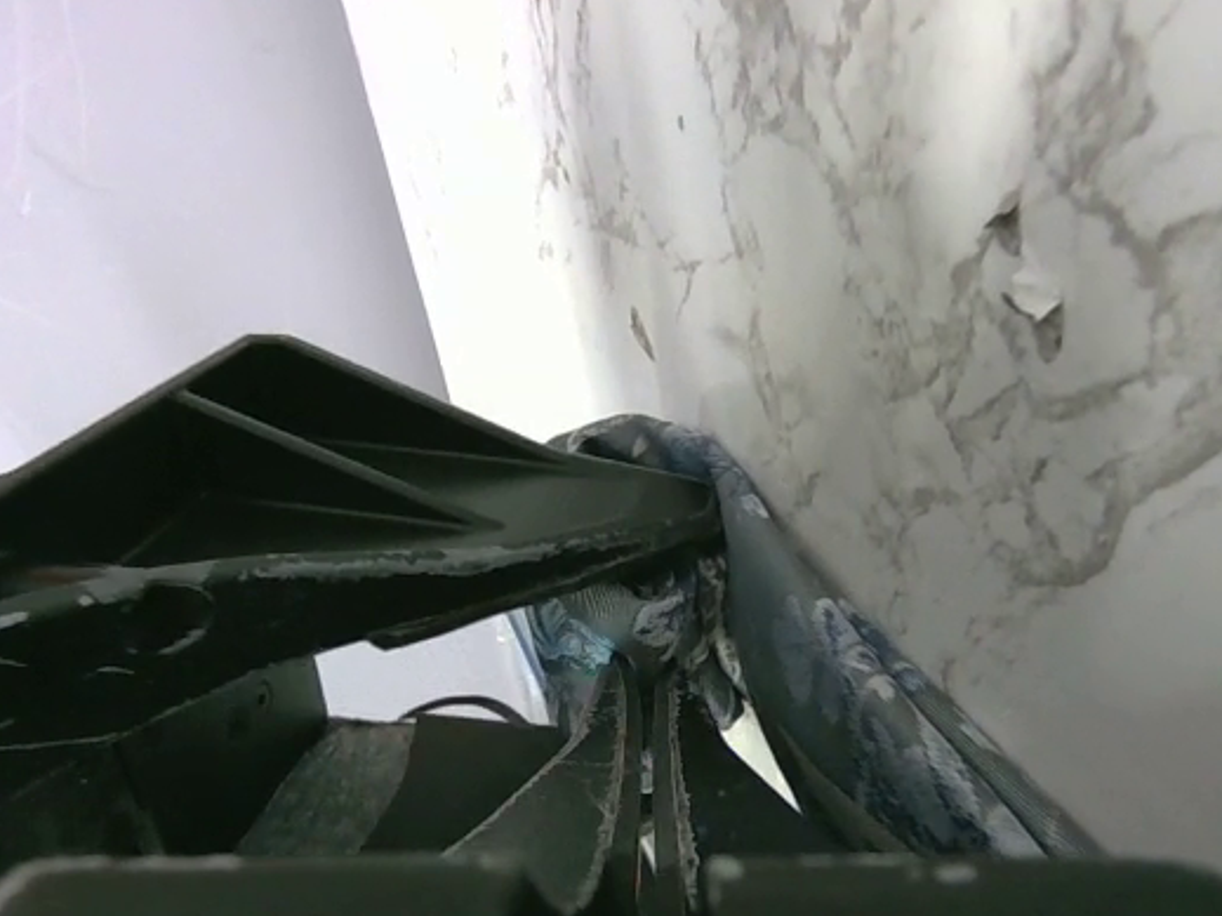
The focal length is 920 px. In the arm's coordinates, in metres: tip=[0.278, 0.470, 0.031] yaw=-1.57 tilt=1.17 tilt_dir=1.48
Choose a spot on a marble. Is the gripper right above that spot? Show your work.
Marble: at (1034, 281)
Where the gripper would land: (719, 660)
Error right in the picture ≈ 0.036 m
Error up in the picture ≈ 0.084 m
Picture right, in the arm's axes = (cos(yaw), sin(yaw)) = (cos(-1.57), sin(-1.57)) = (0.001, -1.000)
Picture up, in the arm's axes = (-sin(yaw), cos(yaw)) = (1.000, 0.001)
Move = error right * picture right + error up * picture up = 0.036 * (0.001, -1.000) + 0.084 * (1.000, 0.001) = (0.084, -0.036) m
Target = tip + move = (0.278, 0.470) + (0.084, -0.036) = (0.362, 0.434) m
Distance to move = sqrt(0.084^2 + (-0.036)^2) = 0.091 m
Lined up (within 0.02 m)? 0.091 >= 0.02, so no
